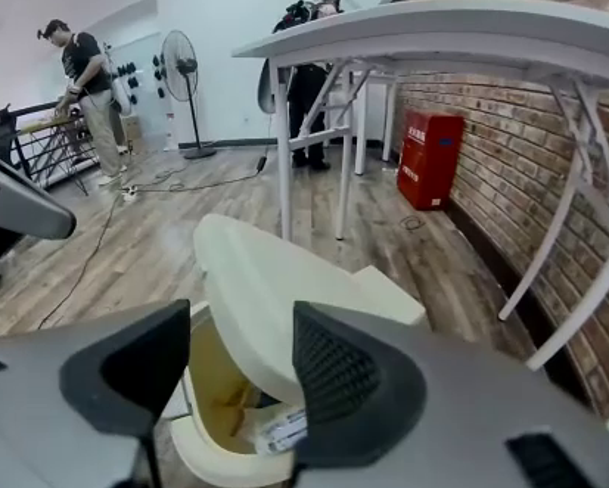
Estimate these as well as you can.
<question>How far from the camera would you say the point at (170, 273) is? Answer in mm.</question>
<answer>819 millimetres.</answer>
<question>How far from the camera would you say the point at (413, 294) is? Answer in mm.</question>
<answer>809 millimetres.</answer>
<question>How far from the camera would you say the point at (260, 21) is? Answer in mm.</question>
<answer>1586 millimetres.</answer>
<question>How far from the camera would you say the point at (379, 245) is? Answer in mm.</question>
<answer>1026 millimetres.</answer>
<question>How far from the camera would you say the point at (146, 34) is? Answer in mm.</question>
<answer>2467 millimetres.</answer>
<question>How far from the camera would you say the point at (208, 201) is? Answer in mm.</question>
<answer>1327 millimetres.</answer>
